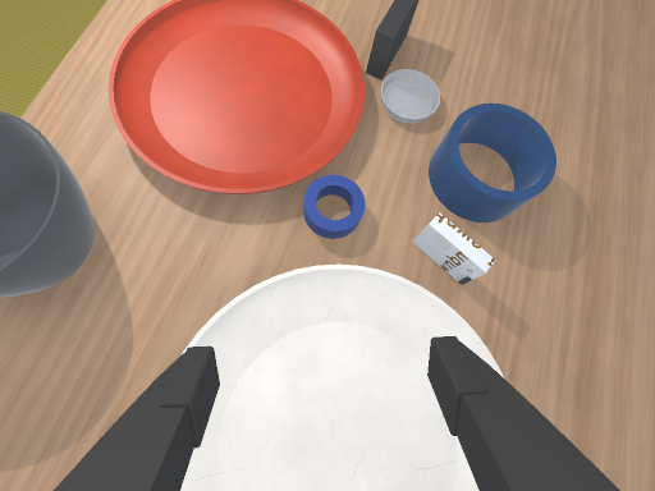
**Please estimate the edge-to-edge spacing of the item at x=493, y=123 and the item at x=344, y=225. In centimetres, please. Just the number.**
7.1

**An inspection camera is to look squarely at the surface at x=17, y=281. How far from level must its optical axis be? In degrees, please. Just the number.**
9

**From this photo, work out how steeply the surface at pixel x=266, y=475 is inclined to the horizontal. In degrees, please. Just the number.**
0

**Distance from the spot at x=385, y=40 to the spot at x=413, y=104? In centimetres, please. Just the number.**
6.6

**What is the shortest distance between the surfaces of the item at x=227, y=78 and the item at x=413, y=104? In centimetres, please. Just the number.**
2.0

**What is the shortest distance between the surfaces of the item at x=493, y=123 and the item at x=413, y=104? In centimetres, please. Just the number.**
2.7

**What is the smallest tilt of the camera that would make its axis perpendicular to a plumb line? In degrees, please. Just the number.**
71

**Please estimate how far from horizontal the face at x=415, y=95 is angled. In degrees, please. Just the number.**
0

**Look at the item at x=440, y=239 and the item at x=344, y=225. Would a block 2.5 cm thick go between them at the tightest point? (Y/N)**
Y

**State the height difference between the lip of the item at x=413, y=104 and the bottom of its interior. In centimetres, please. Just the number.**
1.0

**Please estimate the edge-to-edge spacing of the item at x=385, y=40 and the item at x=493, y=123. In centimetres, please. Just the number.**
9.1

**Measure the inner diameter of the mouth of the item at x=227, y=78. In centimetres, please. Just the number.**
21.9

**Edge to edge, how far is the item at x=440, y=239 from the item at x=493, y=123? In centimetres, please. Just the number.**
3.5

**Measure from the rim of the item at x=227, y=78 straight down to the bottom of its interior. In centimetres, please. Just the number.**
1.8

